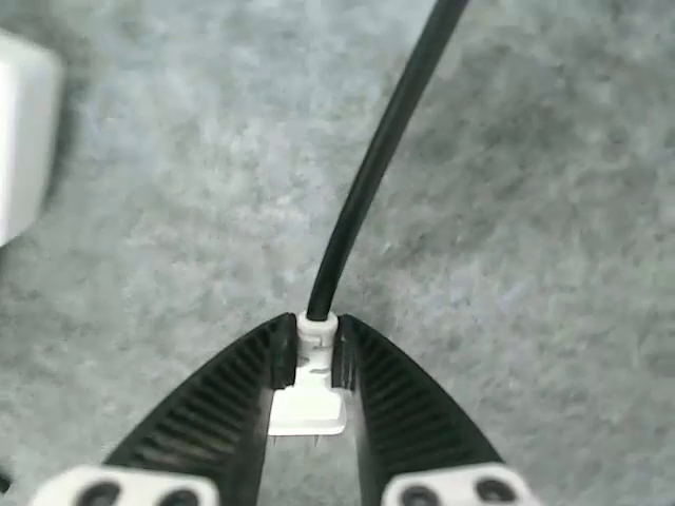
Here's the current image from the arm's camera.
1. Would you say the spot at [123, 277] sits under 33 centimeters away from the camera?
yes
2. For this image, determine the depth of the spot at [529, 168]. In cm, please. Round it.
13
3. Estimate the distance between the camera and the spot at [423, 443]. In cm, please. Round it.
9
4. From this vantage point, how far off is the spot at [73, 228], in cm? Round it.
14
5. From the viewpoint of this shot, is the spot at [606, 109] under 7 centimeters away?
no
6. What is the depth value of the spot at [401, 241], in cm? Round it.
14
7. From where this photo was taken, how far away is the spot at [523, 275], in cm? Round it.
14
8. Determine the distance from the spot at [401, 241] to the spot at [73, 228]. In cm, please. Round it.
10
